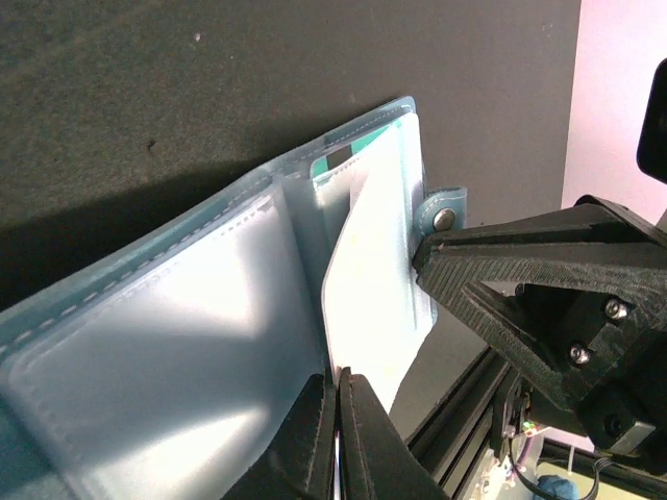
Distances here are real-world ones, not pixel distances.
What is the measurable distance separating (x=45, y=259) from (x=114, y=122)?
25mm

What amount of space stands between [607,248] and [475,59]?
0.129 meters

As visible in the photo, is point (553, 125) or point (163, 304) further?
point (553, 125)

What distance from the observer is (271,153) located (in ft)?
0.326

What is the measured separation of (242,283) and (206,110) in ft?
0.118

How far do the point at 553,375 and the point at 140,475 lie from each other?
0.137 m

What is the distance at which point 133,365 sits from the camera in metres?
0.062

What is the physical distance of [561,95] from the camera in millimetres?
470

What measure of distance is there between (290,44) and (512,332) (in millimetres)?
118

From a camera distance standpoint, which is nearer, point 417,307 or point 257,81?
point 257,81

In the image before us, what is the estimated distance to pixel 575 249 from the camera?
0.135 metres

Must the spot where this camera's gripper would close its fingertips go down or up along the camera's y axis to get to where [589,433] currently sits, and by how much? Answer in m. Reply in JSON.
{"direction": "down", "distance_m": 0.031}

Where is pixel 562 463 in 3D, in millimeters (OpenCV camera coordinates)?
(382, 352, 678)

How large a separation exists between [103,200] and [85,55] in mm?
23

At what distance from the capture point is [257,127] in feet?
0.311

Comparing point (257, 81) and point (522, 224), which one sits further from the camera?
point (522, 224)

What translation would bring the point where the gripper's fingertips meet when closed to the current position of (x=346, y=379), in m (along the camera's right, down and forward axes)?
(0.002, -0.007, -0.011)

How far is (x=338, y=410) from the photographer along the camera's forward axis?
0.251ft

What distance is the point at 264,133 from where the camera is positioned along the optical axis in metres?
0.097

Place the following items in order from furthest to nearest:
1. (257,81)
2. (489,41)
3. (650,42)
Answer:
(650,42) → (489,41) → (257,81)

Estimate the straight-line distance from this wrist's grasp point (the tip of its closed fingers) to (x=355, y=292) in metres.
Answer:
0.026

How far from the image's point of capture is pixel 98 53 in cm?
6.5

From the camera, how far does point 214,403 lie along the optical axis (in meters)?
0.078

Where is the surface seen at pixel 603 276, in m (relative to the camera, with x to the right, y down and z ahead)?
(0.085, 0.007, 0.127)

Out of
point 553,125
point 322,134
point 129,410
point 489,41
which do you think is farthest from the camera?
point 553,125

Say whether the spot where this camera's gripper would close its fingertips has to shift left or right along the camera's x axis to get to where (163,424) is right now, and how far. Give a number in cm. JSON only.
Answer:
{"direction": "left", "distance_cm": 2.9}

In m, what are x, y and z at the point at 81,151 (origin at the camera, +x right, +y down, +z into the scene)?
(-0.040, -0.016, 0.065)
